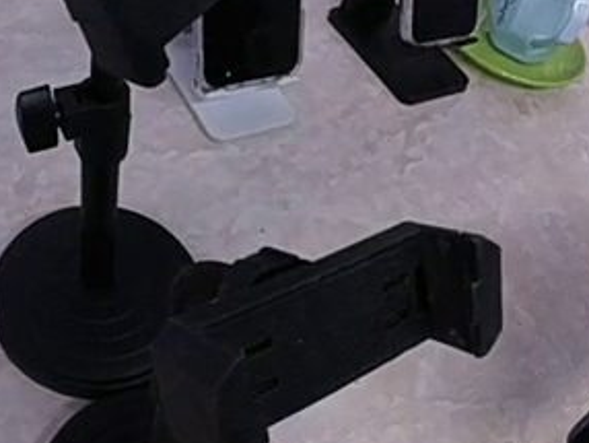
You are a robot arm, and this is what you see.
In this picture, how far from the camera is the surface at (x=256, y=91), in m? roughly 0.495 metres
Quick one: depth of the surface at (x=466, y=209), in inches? roughly 18.8 inches
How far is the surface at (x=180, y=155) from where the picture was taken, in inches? roughly 17.8 inches
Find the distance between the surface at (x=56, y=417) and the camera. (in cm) roughly 32.9 centimetres
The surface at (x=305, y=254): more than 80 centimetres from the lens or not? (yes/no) no
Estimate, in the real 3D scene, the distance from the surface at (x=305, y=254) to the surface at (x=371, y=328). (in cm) roughly 27.3 centimetres
